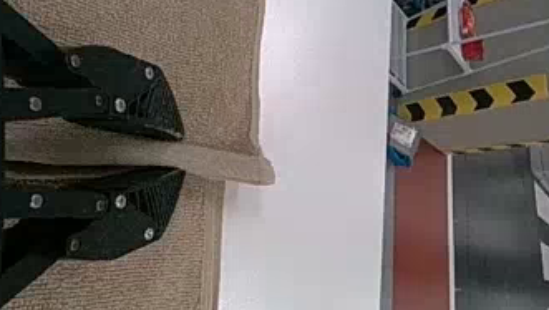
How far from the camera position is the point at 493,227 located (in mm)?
3547

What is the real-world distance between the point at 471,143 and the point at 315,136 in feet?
8.099

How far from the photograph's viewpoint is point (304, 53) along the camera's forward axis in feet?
1.070

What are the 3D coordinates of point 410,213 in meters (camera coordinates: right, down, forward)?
(0.878, 0.375, 2.261)

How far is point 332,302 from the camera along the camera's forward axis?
0.306 metres

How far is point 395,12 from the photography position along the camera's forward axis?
2.184 meters

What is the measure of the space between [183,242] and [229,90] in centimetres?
10.8

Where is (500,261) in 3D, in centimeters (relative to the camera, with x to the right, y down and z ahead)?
(234.8, 110.9, 355.2)

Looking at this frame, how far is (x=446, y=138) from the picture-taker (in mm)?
2383

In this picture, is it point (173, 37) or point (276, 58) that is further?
point (276, 58)

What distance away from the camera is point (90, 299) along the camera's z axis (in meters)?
0.188

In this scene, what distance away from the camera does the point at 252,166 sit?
9.55 inches

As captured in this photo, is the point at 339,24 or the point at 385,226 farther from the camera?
the point at 385,226

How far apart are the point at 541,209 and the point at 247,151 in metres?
7.006

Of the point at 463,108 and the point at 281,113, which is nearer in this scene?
the point at 281,113

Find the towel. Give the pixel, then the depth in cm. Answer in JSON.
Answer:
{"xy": [198, 27], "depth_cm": 24.9}

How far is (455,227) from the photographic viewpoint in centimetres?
280.6

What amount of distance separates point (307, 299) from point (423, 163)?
245.4 cm
